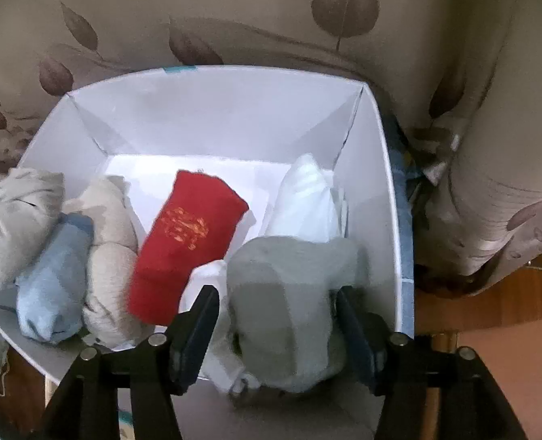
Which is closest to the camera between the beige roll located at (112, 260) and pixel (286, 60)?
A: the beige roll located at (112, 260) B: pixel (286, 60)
A

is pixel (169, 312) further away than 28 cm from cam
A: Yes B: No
B

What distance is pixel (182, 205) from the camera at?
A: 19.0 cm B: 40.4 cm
A

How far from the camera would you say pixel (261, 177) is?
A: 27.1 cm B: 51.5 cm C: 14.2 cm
A

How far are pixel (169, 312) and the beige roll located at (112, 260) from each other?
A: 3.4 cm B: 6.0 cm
B

